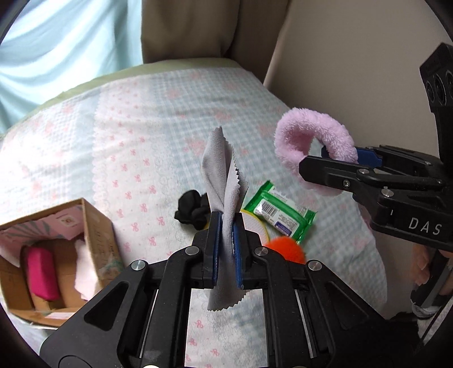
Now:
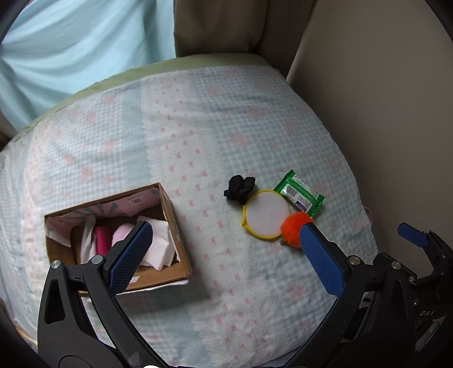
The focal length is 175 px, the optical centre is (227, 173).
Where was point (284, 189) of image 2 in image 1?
[258, 206]
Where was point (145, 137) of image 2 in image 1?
[93, 147]
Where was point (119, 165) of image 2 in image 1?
[65, 179]
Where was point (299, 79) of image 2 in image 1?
[277, 82]
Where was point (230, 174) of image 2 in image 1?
[184, 190]
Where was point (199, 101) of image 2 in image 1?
[156, 105]
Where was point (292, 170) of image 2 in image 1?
[268, 181]
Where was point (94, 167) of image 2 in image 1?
[44, 180]
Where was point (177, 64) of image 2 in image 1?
[140, 69]
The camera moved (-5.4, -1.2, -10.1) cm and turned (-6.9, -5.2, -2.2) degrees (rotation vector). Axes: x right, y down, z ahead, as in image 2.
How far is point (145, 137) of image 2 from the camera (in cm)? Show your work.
In image 1: (93, 147)
Lens distortion: too large to triangulate
Depth ≈ 42.8 cm
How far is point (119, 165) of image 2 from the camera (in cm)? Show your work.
In image 1: (65, 179)
Lens distortion: too large to triangulate
Depth ≈ 39.0 cm
